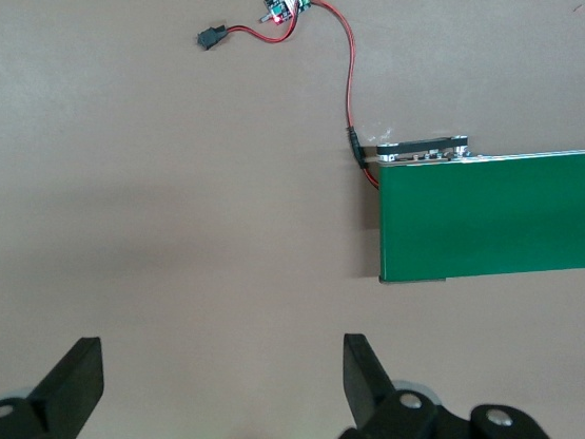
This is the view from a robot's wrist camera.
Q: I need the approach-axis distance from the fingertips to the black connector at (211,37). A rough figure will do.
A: 376 mm
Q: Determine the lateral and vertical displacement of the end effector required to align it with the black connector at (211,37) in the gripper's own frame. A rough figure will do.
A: left by 41 mm, up by 225 mm
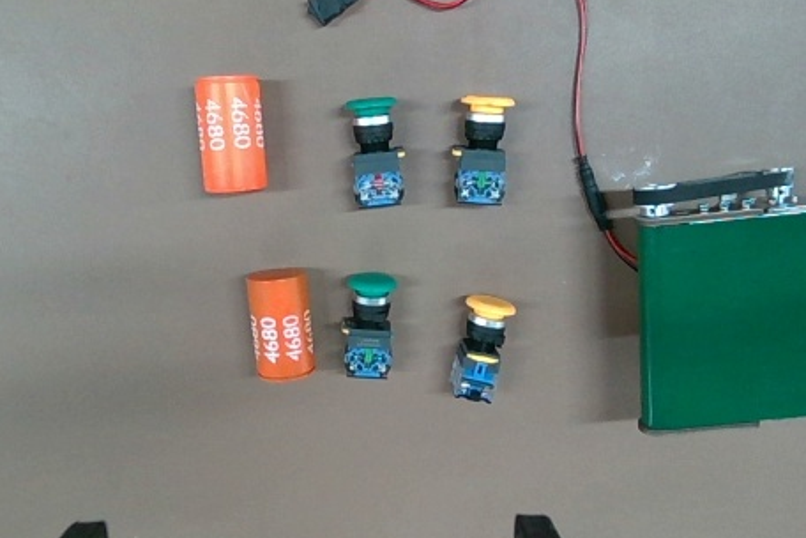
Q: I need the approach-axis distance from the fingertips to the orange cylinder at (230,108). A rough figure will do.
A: 325 mm
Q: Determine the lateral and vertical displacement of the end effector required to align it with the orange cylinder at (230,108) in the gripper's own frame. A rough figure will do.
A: left by 79 mm, up by 149 mm
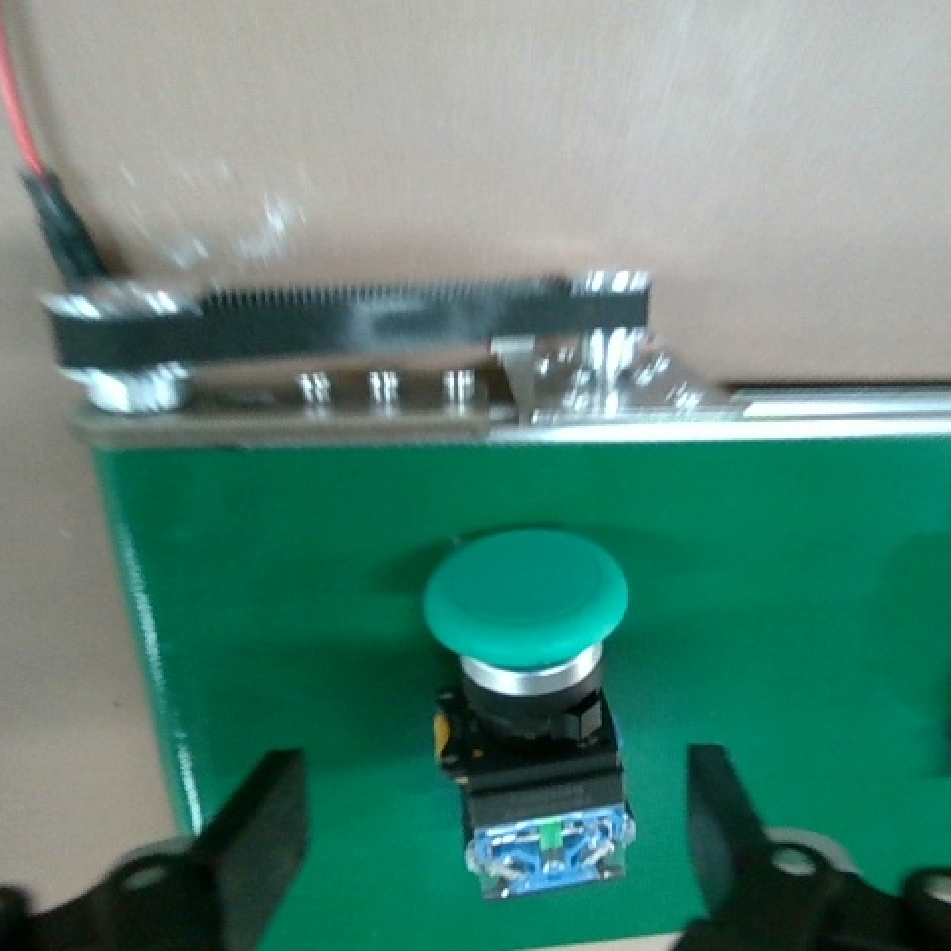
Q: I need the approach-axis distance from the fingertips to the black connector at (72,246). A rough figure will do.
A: 33 mm
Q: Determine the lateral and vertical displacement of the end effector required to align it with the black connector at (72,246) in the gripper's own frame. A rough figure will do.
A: left by 106 mm, up by 118 mm
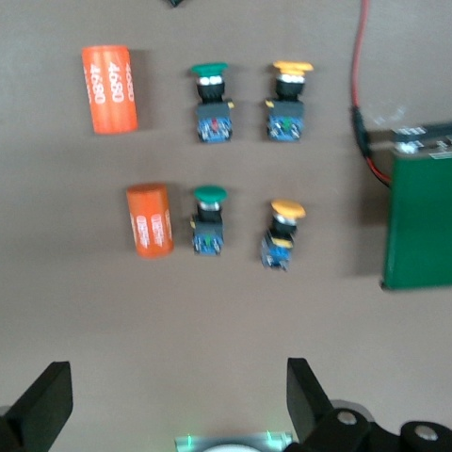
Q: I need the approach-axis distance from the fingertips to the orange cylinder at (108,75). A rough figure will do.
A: 204 mm
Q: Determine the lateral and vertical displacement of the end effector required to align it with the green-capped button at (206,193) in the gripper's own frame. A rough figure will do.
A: right by 12 mm, up by 81 mm
